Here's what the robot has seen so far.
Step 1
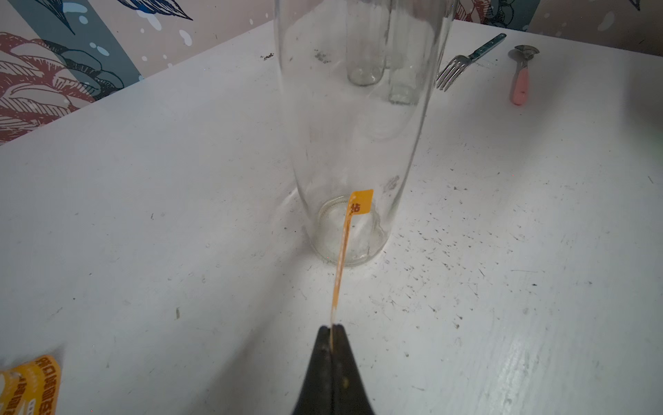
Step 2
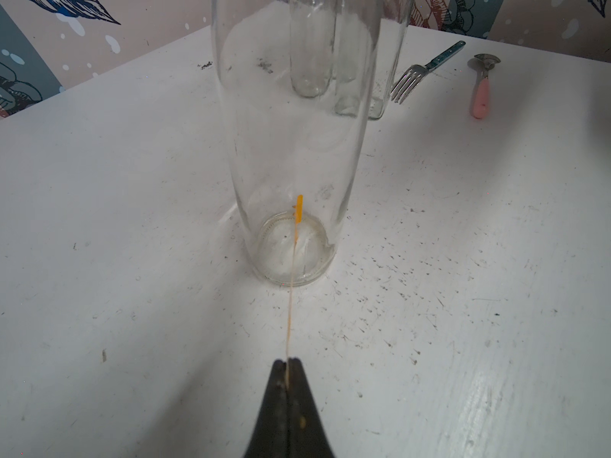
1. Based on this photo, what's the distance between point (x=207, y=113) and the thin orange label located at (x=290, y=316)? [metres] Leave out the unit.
0.292
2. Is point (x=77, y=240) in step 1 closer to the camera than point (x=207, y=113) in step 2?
Yep.
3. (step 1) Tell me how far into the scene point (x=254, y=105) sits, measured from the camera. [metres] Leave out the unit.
0.356
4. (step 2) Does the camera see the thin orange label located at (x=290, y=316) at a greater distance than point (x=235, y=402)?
Yep.
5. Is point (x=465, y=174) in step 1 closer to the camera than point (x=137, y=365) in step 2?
Nope.
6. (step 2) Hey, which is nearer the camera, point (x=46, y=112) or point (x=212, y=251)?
point (x=212, y=251)
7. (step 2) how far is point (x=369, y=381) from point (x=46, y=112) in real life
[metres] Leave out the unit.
0.532
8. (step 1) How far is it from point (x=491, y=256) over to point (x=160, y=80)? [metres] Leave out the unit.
0.564
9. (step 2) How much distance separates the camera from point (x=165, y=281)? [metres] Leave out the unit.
0.207
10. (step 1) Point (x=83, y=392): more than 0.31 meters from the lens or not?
Nope.
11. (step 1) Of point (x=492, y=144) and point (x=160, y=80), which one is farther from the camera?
point (x=160, y=80)
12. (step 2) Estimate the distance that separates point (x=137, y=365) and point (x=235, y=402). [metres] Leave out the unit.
0.074
